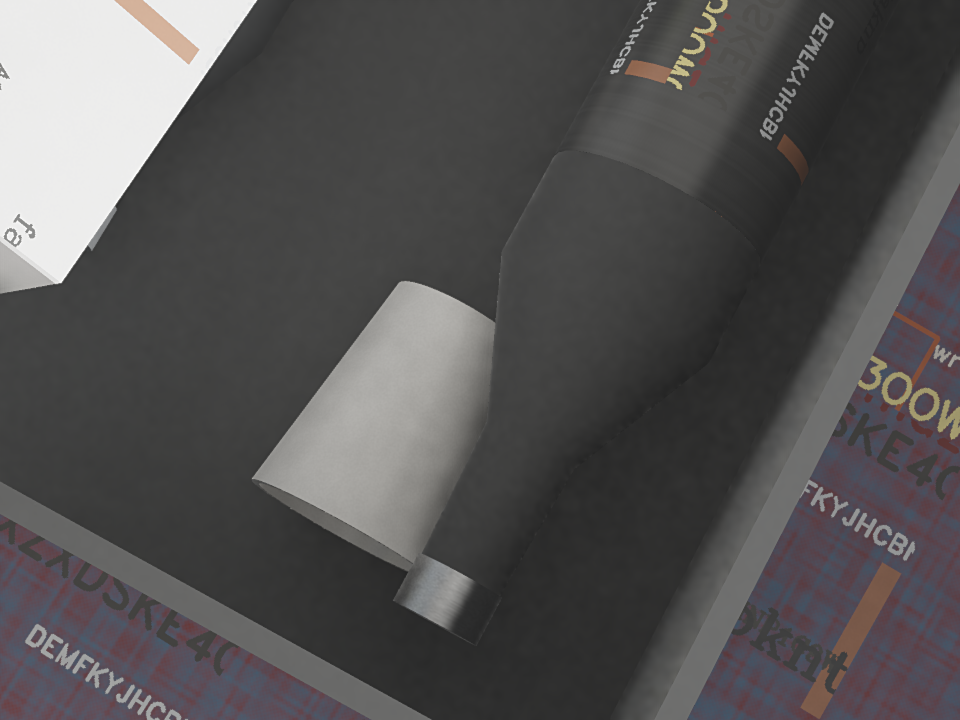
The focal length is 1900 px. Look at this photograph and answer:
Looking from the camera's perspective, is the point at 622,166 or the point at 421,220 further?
the point at 421,220

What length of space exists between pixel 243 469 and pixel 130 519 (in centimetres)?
4.3

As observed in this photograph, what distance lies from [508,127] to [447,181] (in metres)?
0.03

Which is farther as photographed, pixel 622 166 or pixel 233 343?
pixel 233 343

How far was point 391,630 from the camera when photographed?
2.160 feet

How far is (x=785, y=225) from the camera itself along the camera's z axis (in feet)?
2.26

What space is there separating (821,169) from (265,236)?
0.671 ft

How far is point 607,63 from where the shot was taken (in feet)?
2.02

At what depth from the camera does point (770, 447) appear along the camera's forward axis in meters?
0.55

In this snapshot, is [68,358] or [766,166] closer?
[766,166]

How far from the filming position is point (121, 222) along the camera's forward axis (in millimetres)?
690

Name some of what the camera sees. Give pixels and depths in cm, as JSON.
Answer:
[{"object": "cup", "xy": [390, 426], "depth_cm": 60.8}]

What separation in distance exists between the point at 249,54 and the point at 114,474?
0.16 metres

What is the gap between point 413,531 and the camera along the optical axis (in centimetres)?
60.7

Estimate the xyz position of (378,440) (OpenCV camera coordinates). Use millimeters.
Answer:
(-32, 26, 606)

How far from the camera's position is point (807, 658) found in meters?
0.66

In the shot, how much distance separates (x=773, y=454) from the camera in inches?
20.31

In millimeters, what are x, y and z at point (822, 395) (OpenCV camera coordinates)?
(82, 9, 455)
